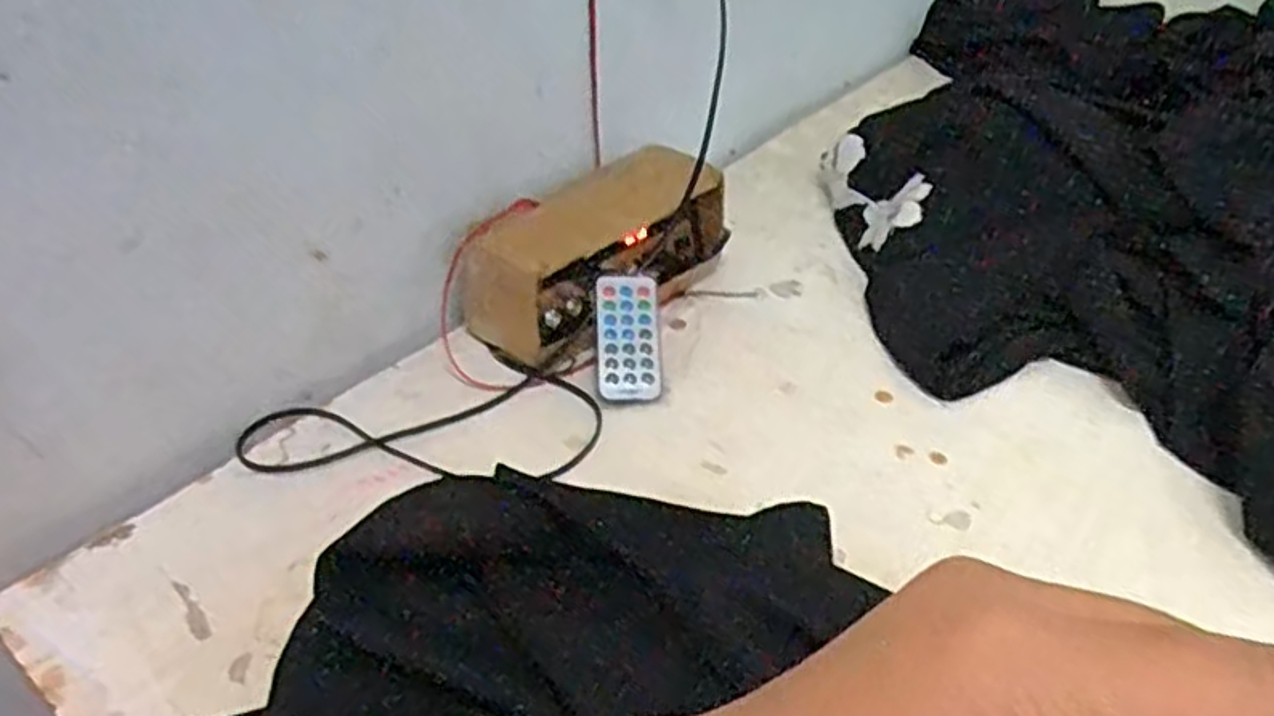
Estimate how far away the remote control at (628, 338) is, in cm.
58.5
